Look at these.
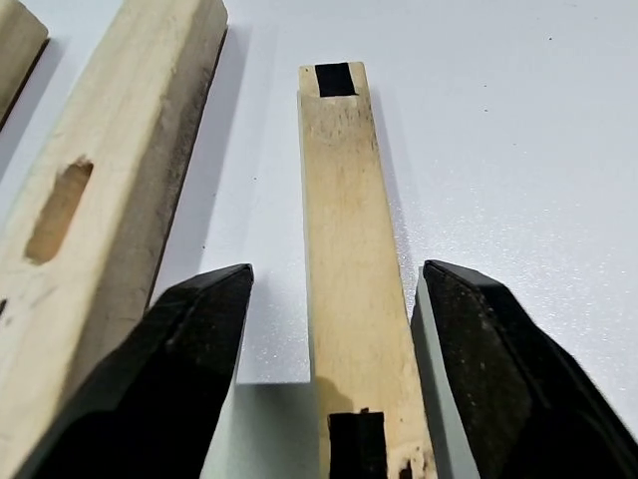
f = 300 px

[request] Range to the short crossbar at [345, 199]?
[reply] In this image, the depth of the short crossbar at [345, 199] is roughly 10.2 centimetres.
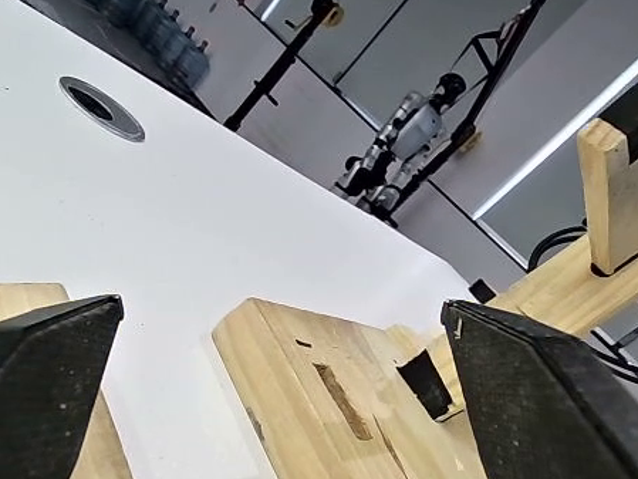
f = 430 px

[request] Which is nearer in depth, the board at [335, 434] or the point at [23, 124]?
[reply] Of the board at [335, 434] and the point at [23, 124], the shallower in depth is the board at [335, 434].
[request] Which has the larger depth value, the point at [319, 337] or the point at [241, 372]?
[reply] Depth comparison of the point at [319, 337] and the point at [241, 372]: the farther is the point at [319, 337].
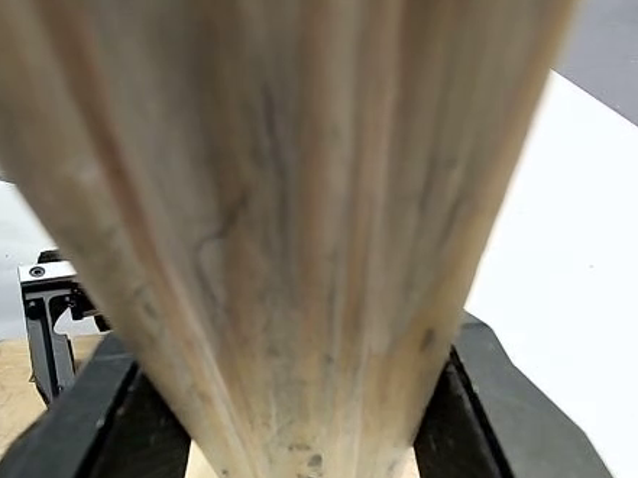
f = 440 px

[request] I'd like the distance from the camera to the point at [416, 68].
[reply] The depth of the point at [416, 68] is 4.1 centimetres.
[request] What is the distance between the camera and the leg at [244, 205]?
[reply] Looking through the camera, the leg at [244, 205] is about 4.8 centimetres away.
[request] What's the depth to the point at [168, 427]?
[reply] The distance from the camera to the point at [168, 427] is 6.7 centimetres.
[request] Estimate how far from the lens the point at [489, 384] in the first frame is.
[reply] From where the picture was taken, the point at [489, 384] in the first frame is about 6.4 centimetres away.
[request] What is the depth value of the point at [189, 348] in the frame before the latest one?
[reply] The camera is separated from the point at [189, 348] in the frame before the latest one by 17.5 centimetres.
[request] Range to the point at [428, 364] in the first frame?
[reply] From where the picture was taken, the point at [428, 364] in the first frame is about 9.8 centimetres away.
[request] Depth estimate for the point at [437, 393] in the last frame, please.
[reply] The point at [437, 393] in the last frame has a depth from the camera of 6.6 centimetres.
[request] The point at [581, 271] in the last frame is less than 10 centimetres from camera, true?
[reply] no
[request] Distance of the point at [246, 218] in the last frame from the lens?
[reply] The estimated depth of the point at [246, 218] in the last frame from the camera is 4.9 centimetres.
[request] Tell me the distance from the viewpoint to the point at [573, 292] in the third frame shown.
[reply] The camera is separated from the point at [573, 292] in the third frame shown by 27.5 centimetres.
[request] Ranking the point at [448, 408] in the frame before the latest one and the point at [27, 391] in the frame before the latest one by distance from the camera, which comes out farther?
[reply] In terms of distance to the camera, between the point at [448, 408] in the frame before the latest one and the point at [27, 391] in the frame before the latest one the larger belongs to the point at [448, 408] in the frame before the latest one.
